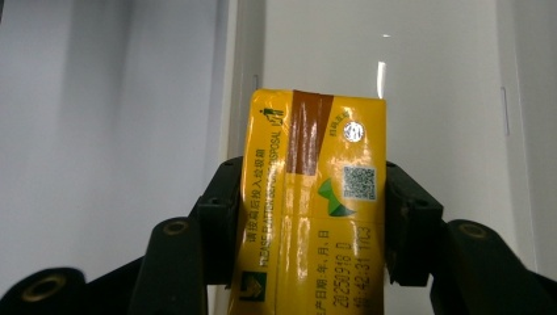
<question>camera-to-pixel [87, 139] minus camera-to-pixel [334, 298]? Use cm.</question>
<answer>About 12 cm.</answer>
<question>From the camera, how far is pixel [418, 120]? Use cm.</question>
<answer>About 20 cm.</answer>
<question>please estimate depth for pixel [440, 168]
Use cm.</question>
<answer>About 19 cm.</answer>
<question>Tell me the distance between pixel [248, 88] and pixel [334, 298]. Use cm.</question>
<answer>About 15 cm.</answer>
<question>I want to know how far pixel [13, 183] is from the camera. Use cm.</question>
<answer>About 19 cm.</answer>
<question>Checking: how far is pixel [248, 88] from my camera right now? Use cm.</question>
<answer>About 19 cm.</answer>
